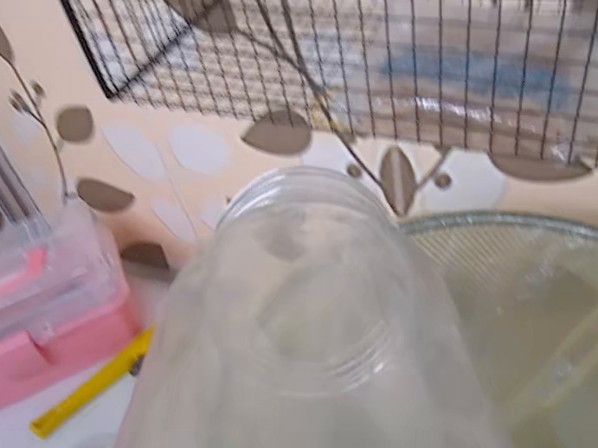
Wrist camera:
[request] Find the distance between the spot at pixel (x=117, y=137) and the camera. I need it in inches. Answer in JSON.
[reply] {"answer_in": 28.6}
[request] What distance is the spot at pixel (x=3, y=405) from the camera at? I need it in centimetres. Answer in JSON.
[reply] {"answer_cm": 69.4}
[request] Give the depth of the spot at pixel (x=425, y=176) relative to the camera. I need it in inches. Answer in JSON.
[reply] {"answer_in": 21.6}
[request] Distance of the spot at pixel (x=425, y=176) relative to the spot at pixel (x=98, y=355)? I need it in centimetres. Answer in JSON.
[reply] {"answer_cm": 44.3}
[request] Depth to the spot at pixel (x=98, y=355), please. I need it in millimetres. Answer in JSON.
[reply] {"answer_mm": 711}
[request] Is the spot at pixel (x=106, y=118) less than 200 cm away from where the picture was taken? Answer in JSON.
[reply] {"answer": true}
